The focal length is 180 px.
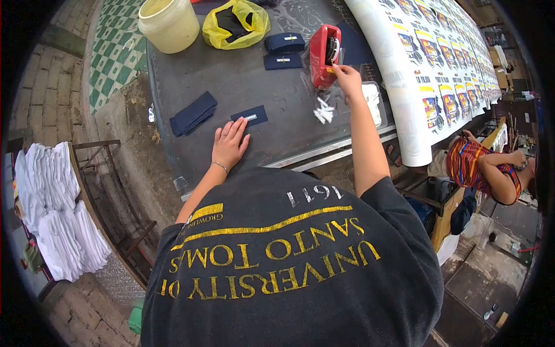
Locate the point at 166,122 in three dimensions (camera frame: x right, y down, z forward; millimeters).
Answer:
(-354, -153, 468)

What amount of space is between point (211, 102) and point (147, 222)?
4.221 ft

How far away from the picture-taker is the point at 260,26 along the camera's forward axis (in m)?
0.378

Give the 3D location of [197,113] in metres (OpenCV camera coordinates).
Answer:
(-0.244, -0.172, 0.475)

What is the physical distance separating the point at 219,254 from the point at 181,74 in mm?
541

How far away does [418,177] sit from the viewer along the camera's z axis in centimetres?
148.3

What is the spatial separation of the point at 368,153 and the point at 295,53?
0.400m

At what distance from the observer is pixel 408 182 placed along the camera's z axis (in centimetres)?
142.1

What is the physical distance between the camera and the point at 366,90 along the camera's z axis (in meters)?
0.513

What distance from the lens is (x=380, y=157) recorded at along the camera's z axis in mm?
330

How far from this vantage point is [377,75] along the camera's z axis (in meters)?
0.540

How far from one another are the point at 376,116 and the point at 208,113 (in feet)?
1.854

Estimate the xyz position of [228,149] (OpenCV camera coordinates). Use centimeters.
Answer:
(-13.9, -6.0, 47.7)

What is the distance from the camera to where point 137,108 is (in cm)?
106.1

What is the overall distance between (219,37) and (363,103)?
422mm

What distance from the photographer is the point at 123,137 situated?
3.487 feet

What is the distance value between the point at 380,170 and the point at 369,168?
0.026 metres

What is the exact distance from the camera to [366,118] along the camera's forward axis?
1.144 ft
